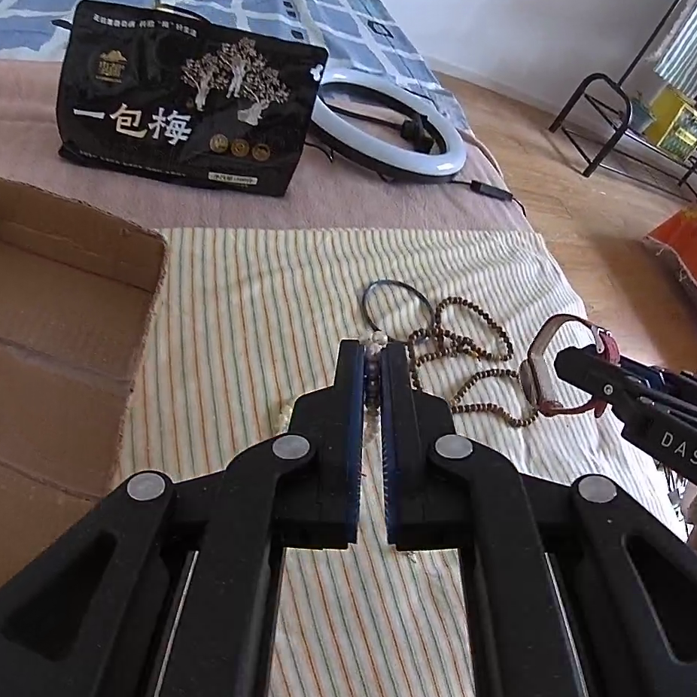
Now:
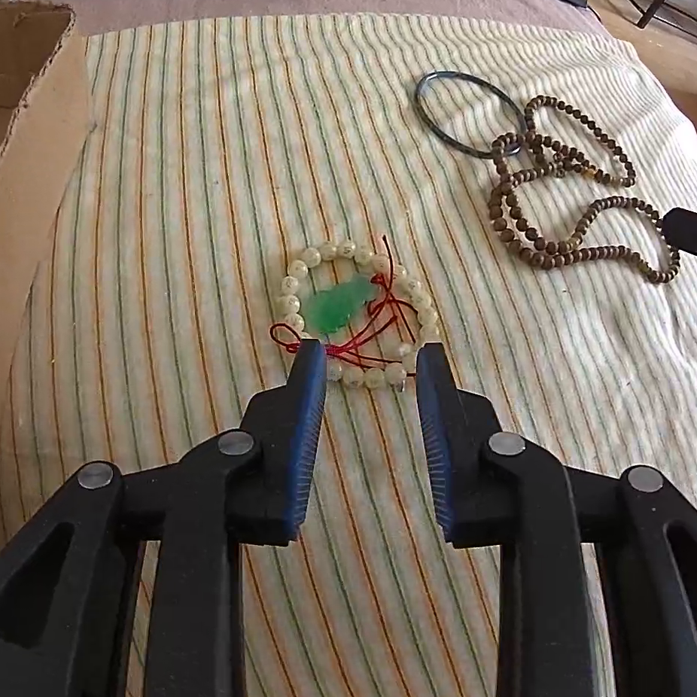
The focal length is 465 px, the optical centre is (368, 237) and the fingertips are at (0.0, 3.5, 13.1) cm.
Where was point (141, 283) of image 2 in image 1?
[200, 413]
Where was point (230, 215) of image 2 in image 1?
[249, 376]
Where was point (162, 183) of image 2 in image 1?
[207, 351]
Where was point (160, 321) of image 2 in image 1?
[211, 437]
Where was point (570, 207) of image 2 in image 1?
[457, 377]
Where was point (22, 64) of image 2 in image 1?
[120, 257]
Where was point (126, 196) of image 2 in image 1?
[186, 357]
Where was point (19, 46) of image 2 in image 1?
[120, 247]
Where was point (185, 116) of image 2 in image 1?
[219, 305]
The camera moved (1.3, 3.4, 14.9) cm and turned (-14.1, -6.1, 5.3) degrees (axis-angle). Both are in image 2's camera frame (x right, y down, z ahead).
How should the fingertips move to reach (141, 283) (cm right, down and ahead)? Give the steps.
Match in image 1: (200, 413)
Lens distortion: large, but it mostly cancels out here
Without the rotation = (200, 413) rotated by (14.1, 6.1, -5.3) degrees = (273, 299)
Shift in x = 273 - 141 = 132 px
Pixels from centre = 273 - 368 = -95 px
Depth = (focal length · move right - pixels from centre · move ahead) / shift = (465 · 1.3 - (-95) · 14.9) / 132 = (604.5 - (-1415.5)) / 132 = 2020 / 132 = 15.3 cm
Right of the camera ≈ -8.2 cm
Down from the camera ≈ 1.7 cm
Offset = (right, down, depth) - fingertips = (-8.2, 1.7, 15.3) - (0.0, 3.5, 13.1) = (-8.2, -1.8, 2.2) cm
Would the fingertips close on that exact spot? no
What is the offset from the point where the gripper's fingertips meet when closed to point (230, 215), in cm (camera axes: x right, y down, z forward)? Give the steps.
Match in image 1: (249, 376)
Lens distortion: small
Without the rotation = (249, 376) rotated by (14.1, 6.1, -5.3) degrees = (312, 264)
Shift in x = 312 - 230 = 82 px
Pixels from centre = 312 - 368 = -56 px
Depth = (focal length · move right - pixels from centre · move ahead) / shift = (465 · 1.3 - (-56) · 14.9) / 82 = (604.5 - (-834.4)) / 82 = 1438.9 / 82 = 17.5 cm
Right of the camera ≈ -5.4 cm
Down from the camera ≈ -0.8 cm
Offset = (right, down, depth) - fingertips = (-5.4, -0.8, 17.5) - (0.0, 3.5, 13.1) = (-5.4, -4.3, 4.4) cm
Would the fingertips close on that exact spot? no
